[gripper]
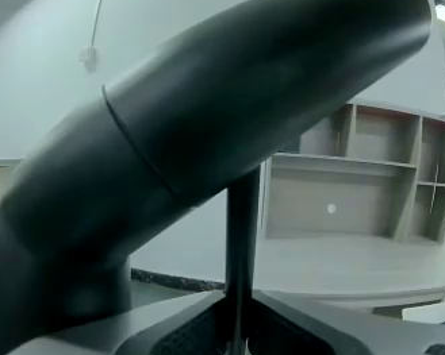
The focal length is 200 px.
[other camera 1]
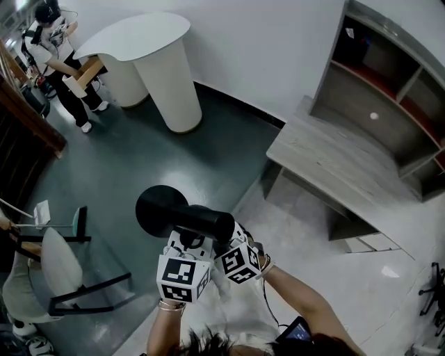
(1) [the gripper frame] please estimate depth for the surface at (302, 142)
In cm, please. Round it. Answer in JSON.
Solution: {"estimate_cm": 82}
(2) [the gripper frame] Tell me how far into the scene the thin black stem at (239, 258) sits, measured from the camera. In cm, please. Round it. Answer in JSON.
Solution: {"estimate_cm": 9}
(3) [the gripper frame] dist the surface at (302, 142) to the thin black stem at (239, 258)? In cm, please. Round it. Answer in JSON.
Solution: {"estimate_cm": 82}
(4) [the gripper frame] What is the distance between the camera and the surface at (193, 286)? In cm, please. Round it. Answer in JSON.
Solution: {"estimate_cm": 102}
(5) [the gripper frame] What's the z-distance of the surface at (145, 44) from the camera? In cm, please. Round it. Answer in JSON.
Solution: {"estimate_cm": 93}
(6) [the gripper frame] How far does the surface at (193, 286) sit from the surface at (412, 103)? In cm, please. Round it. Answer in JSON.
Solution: {"estimate_cm": 144}
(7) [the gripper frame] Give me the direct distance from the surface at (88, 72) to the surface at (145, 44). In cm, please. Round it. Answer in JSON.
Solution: {"estimate_cm": 39}
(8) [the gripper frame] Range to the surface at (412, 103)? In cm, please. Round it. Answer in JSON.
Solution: {"estimate_cm": 71}
